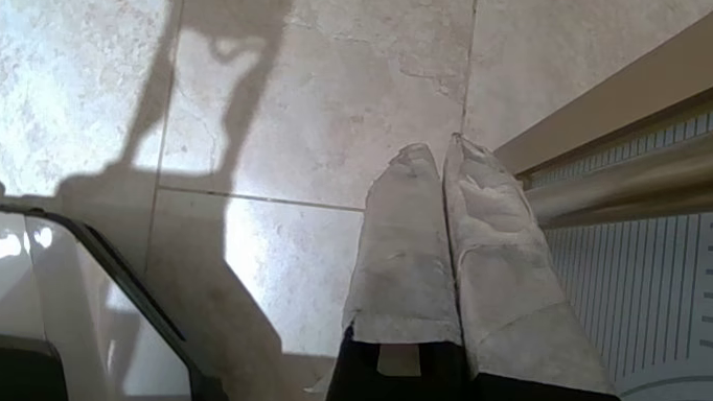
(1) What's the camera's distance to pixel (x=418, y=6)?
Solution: Relative to the camera, pixel (x=418, y=6) sits at a depth of 77.9 cm.
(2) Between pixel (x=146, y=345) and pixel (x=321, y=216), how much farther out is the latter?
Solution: Pixel (x=321, y=216) sits deeper in the scene than pixel (x=146, y=345), by 25.6 cm.
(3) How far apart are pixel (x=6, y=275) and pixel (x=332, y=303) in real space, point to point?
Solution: The direct distance between pixel (x=6, y=275) and pixel (x=332, y=303) works out to 35.3 cm.
